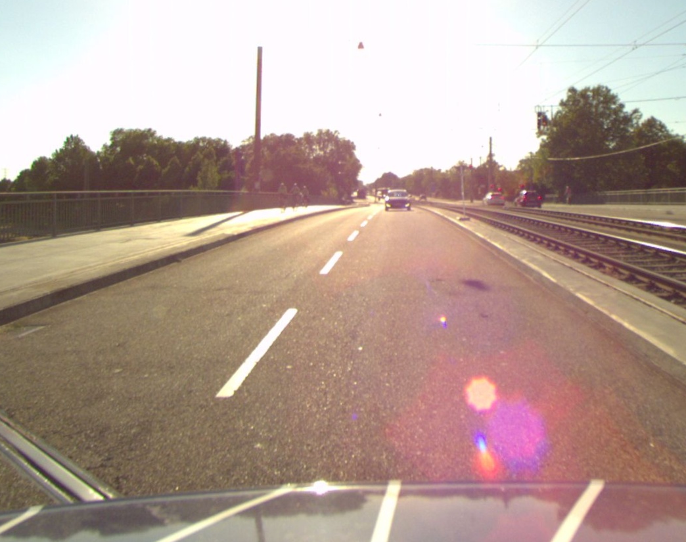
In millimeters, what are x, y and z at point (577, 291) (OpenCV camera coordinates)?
(3003, 256, 7482)

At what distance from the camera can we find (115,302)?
9243 mm

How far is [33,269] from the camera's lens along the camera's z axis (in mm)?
11250

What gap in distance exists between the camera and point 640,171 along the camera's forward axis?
212ft

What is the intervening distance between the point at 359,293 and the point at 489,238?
19.8ft

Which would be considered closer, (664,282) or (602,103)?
(664,282)

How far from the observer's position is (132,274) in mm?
10786

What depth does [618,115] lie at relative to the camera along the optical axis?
222ft

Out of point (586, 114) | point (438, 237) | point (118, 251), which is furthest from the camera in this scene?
point (586, 114)

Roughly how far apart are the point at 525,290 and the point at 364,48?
19033 mm

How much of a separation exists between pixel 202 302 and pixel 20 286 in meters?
2.85

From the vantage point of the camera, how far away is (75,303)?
8.93 meters

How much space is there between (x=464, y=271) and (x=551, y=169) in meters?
63.9

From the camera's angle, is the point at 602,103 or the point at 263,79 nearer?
the point at 263,79

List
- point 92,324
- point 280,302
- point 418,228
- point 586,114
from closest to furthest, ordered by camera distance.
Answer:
point 92,324
point 280,302
point 418,228
point 586,114

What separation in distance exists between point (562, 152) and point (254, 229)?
5937 centimetres

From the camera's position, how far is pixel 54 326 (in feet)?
25.7

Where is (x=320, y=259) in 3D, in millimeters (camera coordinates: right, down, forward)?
(-408, -272, 13017)

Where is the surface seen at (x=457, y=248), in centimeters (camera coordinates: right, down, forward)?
(273, -56, 1391)

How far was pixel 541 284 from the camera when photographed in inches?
325

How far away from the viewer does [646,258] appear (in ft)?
36.5

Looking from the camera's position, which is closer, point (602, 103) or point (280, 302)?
point (280, 302)

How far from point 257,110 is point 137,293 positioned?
33332mm
